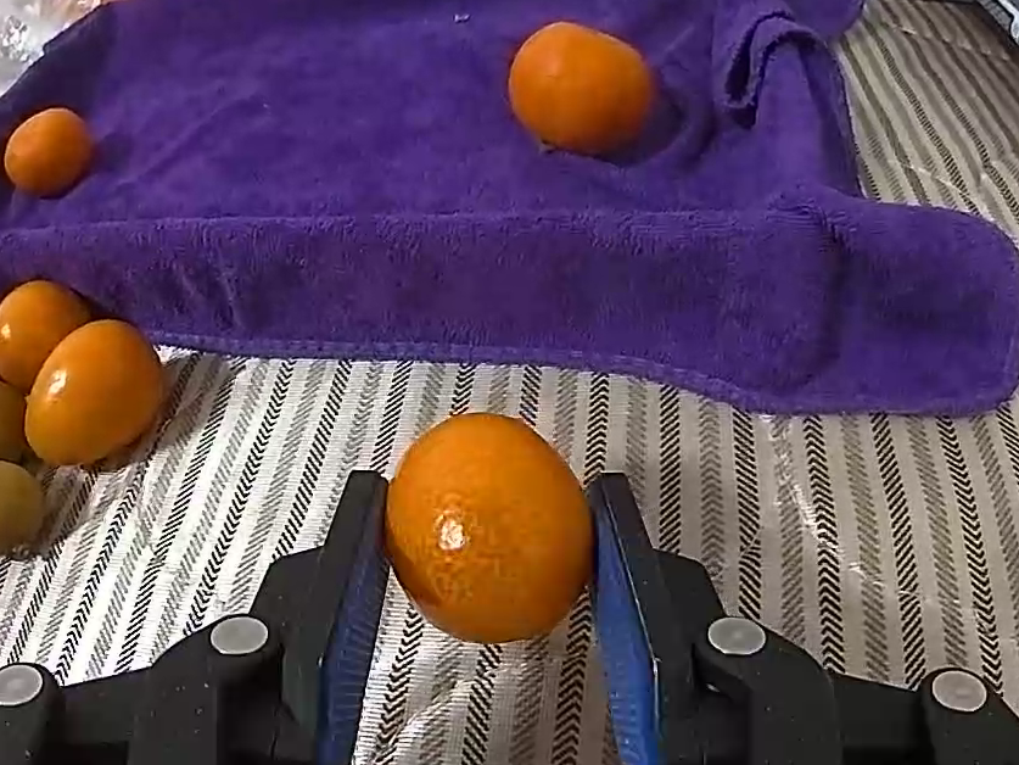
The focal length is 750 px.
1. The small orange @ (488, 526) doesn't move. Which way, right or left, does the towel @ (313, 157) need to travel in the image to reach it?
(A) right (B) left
A
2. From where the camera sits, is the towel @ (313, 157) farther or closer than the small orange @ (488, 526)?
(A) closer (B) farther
B
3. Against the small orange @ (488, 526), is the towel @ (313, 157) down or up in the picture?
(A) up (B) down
A
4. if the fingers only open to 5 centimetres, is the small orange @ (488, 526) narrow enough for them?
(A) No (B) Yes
B
